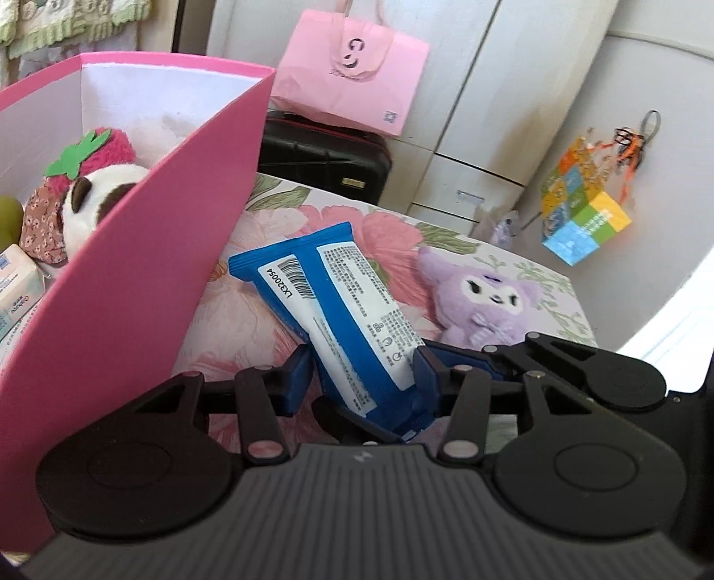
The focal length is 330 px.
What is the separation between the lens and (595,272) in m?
0.615

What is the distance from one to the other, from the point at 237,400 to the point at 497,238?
1045 millimetres

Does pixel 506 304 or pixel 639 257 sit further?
pixel 639 257

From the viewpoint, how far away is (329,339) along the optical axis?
0.149 m

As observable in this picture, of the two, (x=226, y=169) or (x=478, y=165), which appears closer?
(x=226, y=169)

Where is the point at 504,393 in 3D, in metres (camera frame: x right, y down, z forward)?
(0.043, 0.035, 0.089)

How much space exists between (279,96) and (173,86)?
51.6 centimetres

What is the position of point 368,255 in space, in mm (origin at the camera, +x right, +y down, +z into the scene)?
(6, -18, 263)

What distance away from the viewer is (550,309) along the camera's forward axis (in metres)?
0.295

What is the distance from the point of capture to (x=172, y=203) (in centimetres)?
10.7

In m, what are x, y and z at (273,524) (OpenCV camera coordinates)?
(-0.014, 0.039, 0.040)

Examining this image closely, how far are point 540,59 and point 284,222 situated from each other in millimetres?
902

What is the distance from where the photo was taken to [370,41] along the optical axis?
62.0cm

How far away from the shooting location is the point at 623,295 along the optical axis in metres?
0.523

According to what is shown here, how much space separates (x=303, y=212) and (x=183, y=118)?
133 millimetres

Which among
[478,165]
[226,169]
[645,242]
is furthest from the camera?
[478,165]

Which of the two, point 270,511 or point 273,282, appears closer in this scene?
point 270,511

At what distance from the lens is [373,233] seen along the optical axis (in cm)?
28.3

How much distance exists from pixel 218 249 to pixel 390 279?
12.6 centimetres

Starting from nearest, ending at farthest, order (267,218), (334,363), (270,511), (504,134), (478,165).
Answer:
(270,511)
(334,363)
(267,218)
(504,134)
(478,165)

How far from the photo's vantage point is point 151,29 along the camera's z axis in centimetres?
65.7

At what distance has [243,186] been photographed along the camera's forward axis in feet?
0.753

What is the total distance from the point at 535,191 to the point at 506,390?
1.043 meters
